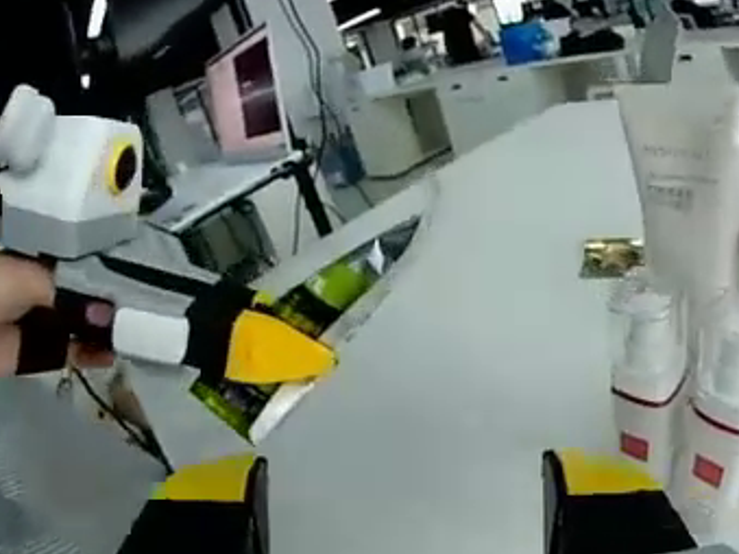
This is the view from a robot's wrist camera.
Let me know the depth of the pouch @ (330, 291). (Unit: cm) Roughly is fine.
21
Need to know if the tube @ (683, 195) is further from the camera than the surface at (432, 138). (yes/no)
No.
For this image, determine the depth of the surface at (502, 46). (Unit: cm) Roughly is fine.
258
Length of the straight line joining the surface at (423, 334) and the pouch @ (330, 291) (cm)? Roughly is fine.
21
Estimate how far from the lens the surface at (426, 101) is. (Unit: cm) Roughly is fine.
359
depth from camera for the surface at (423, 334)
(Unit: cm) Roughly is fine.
41
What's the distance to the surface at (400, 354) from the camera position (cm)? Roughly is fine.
39
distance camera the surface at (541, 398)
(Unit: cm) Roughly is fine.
29
